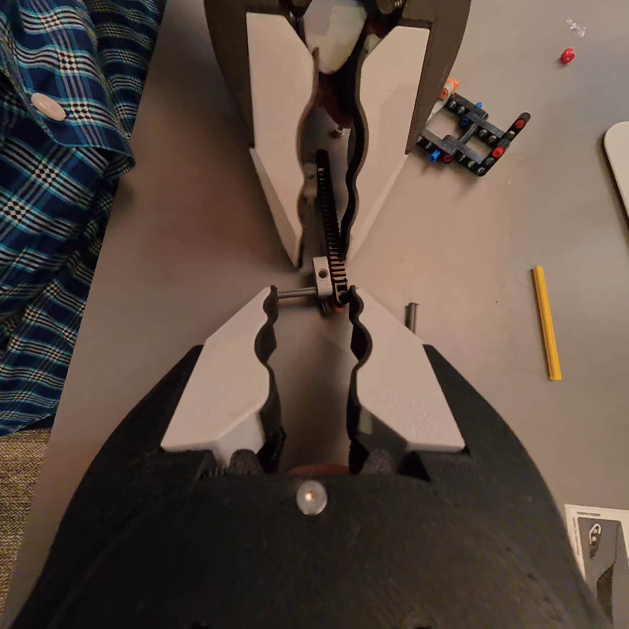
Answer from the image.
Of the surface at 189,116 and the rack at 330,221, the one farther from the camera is the surface at 189,116.
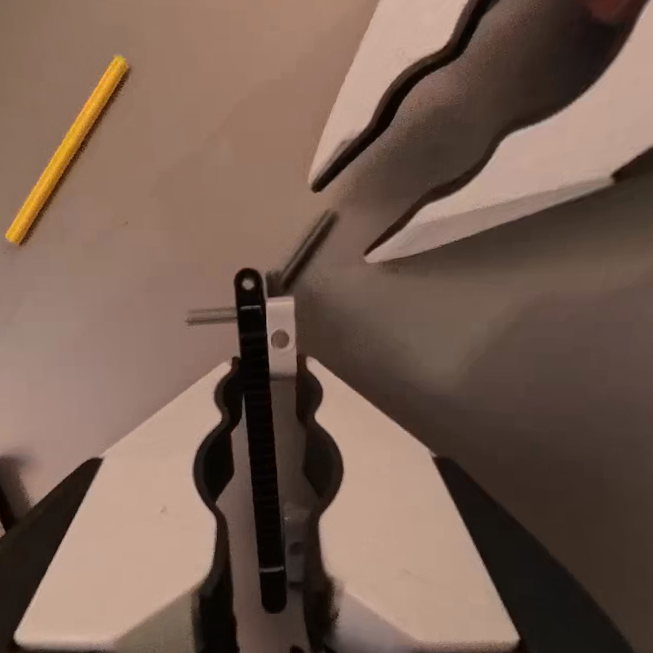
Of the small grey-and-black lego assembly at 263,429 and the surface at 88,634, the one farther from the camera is the small grey-and-black lego assembly at 263,429.
